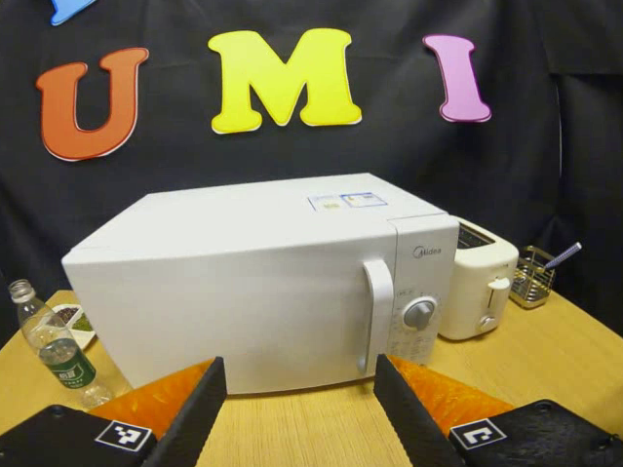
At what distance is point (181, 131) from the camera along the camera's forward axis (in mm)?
612

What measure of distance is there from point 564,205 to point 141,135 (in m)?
1.197

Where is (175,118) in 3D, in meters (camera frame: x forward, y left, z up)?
(0.600, 0.300, 0.288)

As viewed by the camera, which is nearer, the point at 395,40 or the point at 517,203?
the point at 395,40

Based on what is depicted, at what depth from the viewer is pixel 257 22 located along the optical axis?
0.571 m

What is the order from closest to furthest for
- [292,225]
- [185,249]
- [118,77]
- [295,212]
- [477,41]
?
[185,249] < [292,225] < [295,212] < [118,77] < [477,41]

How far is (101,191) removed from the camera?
59.2 cm

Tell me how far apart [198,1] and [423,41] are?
585 mm

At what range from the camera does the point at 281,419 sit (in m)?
0.306

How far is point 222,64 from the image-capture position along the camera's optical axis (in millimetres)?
589

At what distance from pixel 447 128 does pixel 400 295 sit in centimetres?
60.7

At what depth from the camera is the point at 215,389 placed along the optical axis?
0.125 m

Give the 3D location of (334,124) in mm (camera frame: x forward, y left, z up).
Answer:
(684, -55, 288)

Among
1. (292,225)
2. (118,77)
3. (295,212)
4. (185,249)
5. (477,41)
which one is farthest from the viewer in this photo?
(477,41)

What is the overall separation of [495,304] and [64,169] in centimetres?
90.9

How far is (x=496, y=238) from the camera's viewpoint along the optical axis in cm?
42.3

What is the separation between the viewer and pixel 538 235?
81.7cm

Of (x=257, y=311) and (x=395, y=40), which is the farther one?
(x=395, y=40)

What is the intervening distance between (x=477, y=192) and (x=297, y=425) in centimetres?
76.1

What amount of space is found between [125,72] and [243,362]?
712 millimetres

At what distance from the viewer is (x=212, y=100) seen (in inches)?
24.00

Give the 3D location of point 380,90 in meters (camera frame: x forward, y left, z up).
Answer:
(0.673, -0.170, 0.396)

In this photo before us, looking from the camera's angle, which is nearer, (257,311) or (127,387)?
(257,311)
